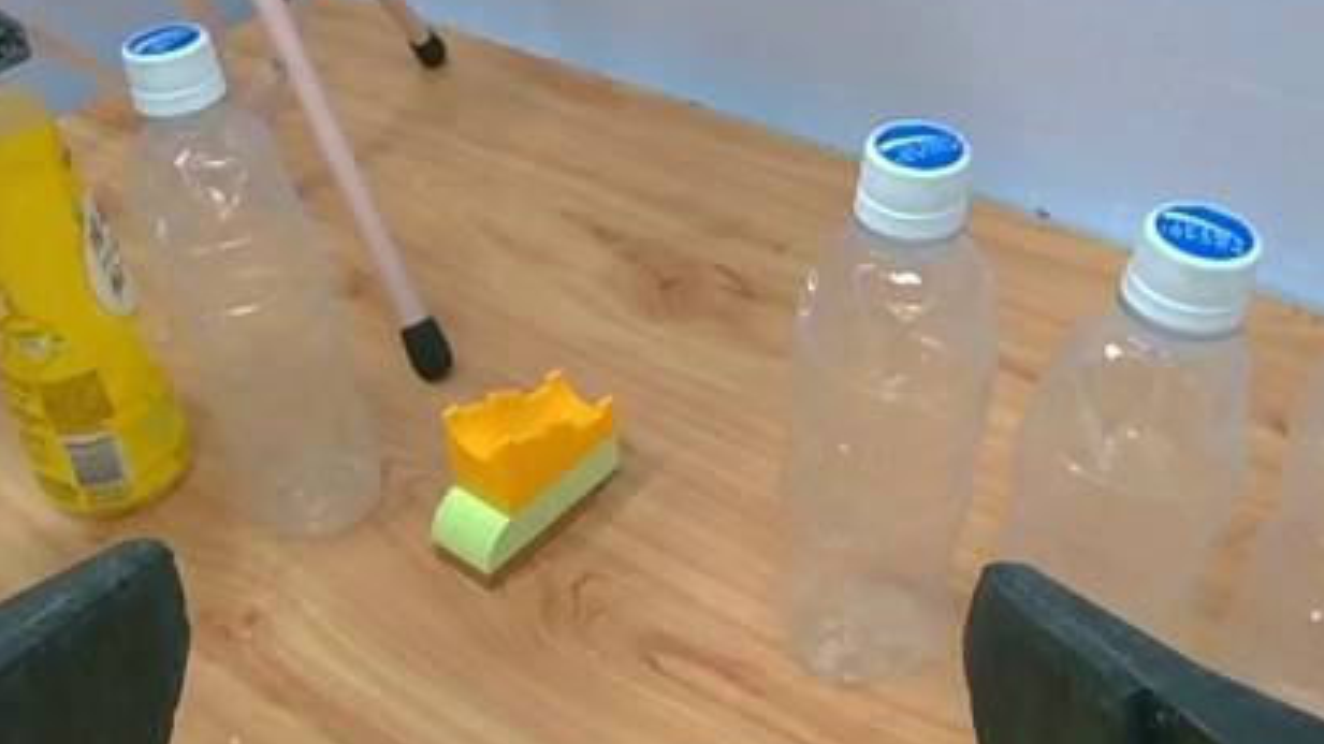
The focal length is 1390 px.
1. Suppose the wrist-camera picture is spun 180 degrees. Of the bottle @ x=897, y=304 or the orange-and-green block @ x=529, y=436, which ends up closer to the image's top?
The orange-and-green block
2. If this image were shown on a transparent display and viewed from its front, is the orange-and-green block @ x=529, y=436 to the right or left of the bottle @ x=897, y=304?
Left
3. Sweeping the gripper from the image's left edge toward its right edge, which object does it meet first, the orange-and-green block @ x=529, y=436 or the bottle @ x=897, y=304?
The orange-and-green block
